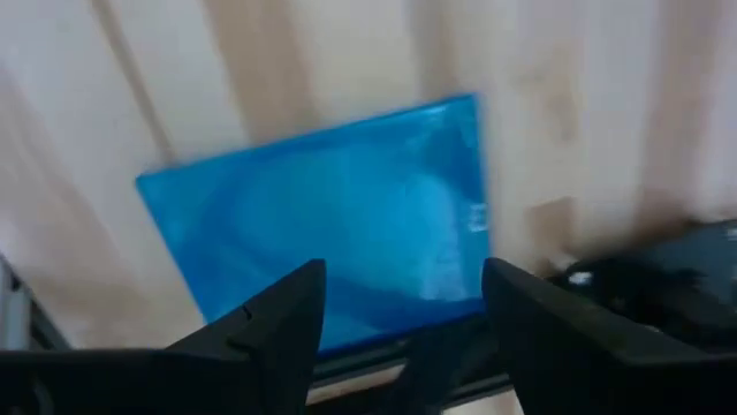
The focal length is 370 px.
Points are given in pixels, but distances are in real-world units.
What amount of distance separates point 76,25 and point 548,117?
0.233 m

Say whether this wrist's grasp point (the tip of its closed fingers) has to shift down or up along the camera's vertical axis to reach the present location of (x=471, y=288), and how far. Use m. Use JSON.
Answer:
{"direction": "down", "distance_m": 0.033}

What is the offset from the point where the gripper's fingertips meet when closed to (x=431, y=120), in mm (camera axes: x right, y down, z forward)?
(22, -66, 89)

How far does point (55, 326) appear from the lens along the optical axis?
215 millimetres

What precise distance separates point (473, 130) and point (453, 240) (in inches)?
2.65

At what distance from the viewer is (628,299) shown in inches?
9.05

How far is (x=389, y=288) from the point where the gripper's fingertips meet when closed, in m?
0.132

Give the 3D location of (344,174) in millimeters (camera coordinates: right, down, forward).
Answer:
(-13, -19, 202)

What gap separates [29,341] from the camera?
20.1cm

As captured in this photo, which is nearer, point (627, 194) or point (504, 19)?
point (504, 19)

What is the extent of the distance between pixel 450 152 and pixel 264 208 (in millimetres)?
106

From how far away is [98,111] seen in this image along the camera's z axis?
0.173 metres

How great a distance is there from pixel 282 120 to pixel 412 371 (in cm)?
16.8

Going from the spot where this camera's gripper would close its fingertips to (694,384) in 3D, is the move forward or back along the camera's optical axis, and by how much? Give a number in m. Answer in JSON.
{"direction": "back", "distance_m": 0.064}

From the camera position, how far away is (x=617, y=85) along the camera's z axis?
0.209 m

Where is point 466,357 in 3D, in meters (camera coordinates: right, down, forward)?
(0.062, 0.094, 0.238)

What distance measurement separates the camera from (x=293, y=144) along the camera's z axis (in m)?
0.192

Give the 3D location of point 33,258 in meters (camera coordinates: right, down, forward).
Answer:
(-0.178, 0.026, 0.196)

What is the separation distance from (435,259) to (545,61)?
0.127m

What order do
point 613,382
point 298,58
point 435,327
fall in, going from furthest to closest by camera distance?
point 435,327 → point 298,58 → point 613,382

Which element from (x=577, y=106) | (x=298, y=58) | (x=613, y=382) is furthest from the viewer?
(x=577, y=106)

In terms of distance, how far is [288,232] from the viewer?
0.688ft

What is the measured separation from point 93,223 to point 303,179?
0.366ft

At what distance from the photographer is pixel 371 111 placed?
7.59 inches

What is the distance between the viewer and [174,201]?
0.191m

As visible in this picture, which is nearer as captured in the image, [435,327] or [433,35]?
[433,35]
